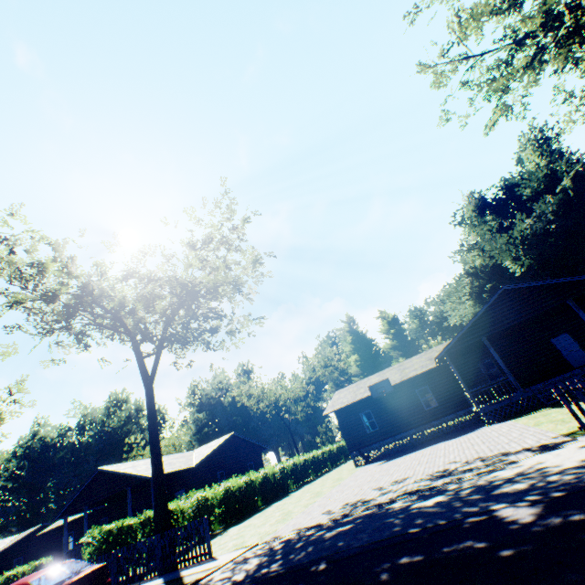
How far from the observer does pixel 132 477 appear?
2253 centimetres

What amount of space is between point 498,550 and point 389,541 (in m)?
2.34

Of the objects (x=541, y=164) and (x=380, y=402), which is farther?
(x=541, y=164)

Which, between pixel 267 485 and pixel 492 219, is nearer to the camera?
pixel 267 485

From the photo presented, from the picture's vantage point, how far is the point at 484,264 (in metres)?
35.2

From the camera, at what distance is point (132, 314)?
2120 cm

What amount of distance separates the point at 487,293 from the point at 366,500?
30810 millimetres

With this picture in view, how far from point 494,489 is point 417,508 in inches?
67.3

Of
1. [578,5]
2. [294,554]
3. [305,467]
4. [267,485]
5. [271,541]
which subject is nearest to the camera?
[294,554]

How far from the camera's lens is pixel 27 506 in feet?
225

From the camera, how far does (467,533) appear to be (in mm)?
4637

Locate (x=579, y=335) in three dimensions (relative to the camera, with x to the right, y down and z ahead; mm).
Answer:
(19810, 2992, 20156)

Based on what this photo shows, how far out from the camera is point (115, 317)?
67.3 feet

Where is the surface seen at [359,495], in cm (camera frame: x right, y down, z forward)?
(261, 789, 1134)

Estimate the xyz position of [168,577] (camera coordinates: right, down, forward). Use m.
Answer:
(-4.12, 9.47, 9.73)

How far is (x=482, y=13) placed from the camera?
15188 mm

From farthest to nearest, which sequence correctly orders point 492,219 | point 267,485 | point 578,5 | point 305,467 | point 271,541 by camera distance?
point 492,219 → point 305,467 → point 267,485 → point 578,5 → point 271,541

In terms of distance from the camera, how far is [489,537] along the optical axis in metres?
4.23

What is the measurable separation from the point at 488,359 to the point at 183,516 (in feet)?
75.3

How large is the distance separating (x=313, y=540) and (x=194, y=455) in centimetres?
2641

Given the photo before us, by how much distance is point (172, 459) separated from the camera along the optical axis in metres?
27.3

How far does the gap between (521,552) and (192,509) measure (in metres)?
18.9

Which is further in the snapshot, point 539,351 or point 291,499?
point 539,351
